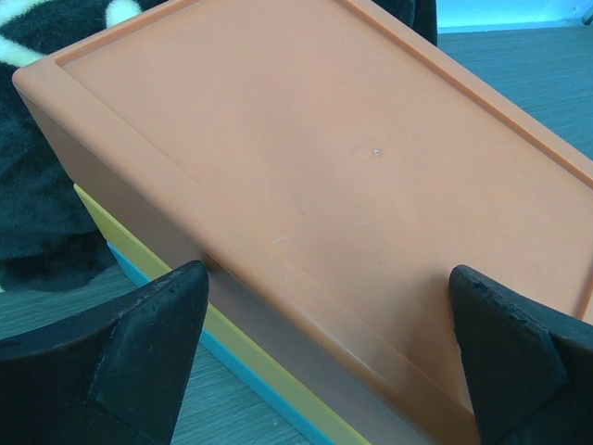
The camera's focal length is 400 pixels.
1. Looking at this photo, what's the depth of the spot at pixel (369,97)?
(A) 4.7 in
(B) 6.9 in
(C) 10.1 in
B
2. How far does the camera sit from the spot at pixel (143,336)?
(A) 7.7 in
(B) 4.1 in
B
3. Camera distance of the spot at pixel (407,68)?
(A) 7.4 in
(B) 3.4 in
A
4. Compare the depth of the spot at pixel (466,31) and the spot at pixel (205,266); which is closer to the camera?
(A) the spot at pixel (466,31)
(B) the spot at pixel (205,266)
B
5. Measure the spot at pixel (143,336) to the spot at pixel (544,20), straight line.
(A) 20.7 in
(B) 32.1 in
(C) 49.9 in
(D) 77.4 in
B
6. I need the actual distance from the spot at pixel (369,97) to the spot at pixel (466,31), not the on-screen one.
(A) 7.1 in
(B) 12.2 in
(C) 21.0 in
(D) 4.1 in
C
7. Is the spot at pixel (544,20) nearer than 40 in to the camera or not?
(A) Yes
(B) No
A
